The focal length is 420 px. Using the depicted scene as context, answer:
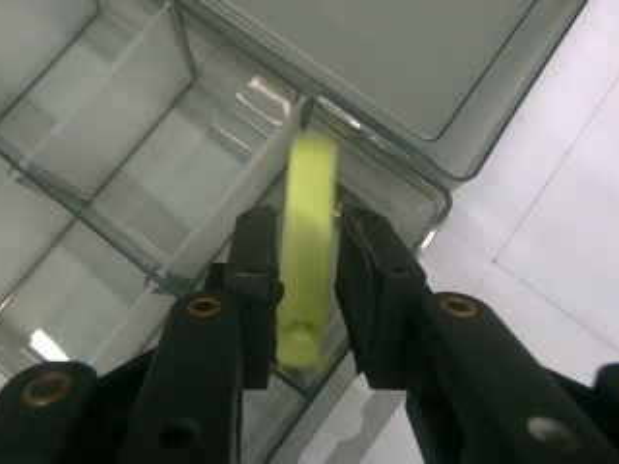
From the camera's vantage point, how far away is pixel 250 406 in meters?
0.135

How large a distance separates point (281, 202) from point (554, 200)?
0.100 m

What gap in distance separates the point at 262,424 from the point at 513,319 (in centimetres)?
9.3

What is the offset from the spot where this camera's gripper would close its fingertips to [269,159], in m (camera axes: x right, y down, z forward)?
(-0.011, -0.028, 0.010)

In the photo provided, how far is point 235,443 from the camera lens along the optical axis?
0.156ft

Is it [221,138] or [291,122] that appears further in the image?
[221,138]

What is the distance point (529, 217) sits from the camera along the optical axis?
0.159 metres

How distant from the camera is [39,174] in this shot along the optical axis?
112 millimetres

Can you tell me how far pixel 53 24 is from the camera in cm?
14.4

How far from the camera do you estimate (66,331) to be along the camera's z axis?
0.137 m

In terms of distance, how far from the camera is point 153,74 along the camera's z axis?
0.131 metres

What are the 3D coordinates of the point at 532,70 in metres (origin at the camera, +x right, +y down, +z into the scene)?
(0.086, -0.063, 0.170)

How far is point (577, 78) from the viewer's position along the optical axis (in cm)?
17.1

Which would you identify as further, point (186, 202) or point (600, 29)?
point (600, 29)

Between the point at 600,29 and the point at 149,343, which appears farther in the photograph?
the point at 600,29

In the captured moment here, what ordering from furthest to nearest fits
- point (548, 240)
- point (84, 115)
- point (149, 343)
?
point (548, 240)
point (149, 343)
point (84, 115)

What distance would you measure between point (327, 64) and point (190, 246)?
0.311 feet

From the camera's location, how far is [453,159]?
160 mm

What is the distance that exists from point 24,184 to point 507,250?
157mm

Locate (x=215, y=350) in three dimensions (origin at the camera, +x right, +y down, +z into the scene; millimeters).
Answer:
(-14, 17, 60)

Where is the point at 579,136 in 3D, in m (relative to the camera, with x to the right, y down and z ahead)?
(0.101, -0.036, 0.167)

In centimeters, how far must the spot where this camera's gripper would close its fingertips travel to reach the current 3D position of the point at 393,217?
5.2

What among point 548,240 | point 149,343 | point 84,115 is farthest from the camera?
point 548,240

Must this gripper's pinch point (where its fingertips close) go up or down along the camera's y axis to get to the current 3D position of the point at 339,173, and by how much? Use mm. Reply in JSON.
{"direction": "up", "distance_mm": 28}

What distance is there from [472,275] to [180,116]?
121 millimetres

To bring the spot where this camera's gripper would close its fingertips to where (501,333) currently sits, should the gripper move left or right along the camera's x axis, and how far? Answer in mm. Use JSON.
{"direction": "right", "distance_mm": 30}
